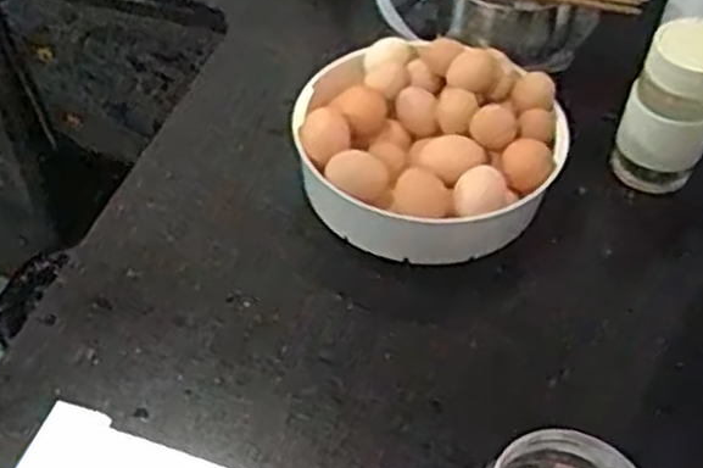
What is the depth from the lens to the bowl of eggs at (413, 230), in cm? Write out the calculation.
Edge pixels: (293, 144), (571, 144)
Actual span across the line of sight ≈ 23.7 cm
Span in pixels = 571 − 293 = 278 px
Focal length ≈ 870 px
Depth = focal length × actual span ÷ span in pixels = 870 × 23.7 ÷ 278 = 74.2 cm
